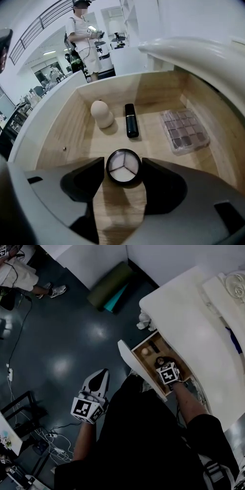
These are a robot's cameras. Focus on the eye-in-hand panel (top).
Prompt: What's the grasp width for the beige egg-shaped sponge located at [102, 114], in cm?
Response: Roughly 3.2 cm.

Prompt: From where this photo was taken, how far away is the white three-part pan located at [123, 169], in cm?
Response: Around 9.5 cm.

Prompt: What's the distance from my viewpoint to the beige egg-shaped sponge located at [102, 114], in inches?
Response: That's 5.2 in.

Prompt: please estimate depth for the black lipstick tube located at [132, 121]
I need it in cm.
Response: Maybe 13.6 cm.

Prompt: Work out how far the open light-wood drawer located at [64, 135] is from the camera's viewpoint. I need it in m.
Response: 0.103 m from the camera.

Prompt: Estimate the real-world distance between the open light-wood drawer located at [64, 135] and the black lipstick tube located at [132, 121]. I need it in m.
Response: Close to 0.118 m.

